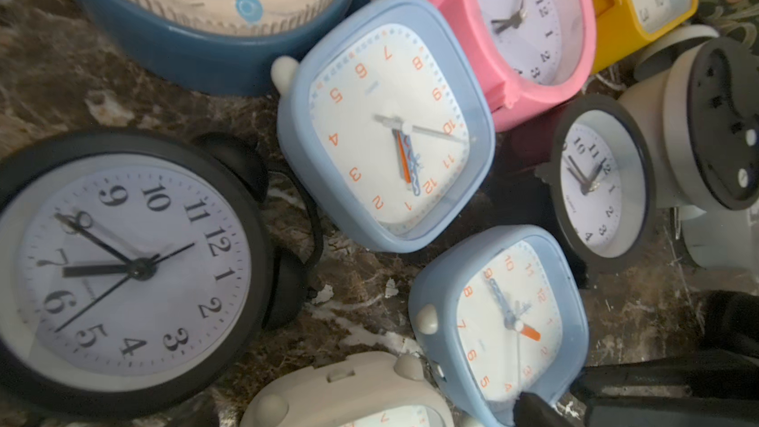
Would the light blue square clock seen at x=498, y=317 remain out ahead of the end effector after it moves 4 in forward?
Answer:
no
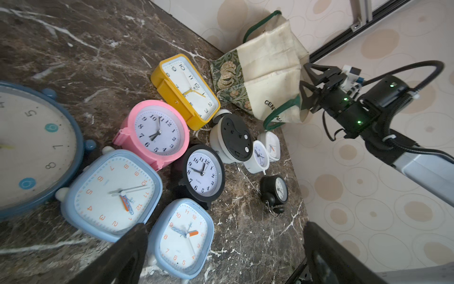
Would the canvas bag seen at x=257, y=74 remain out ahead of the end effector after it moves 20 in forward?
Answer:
no
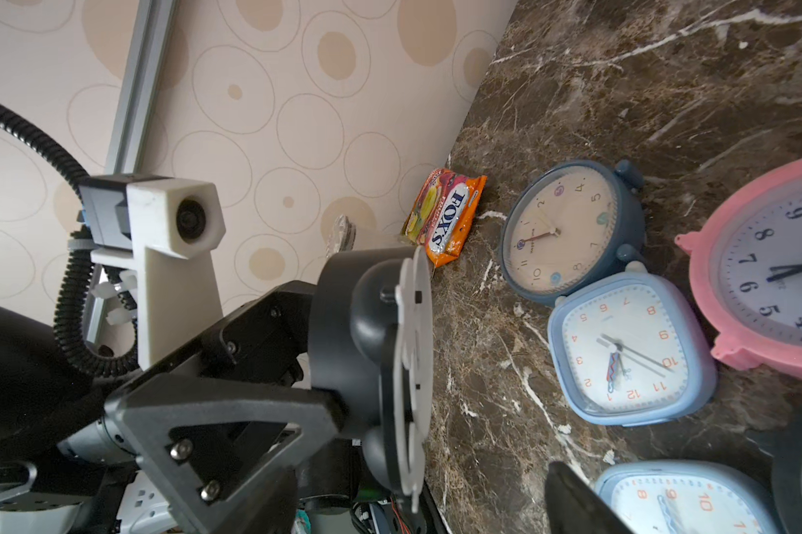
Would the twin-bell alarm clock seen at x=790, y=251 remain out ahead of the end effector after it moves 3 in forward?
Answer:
yes
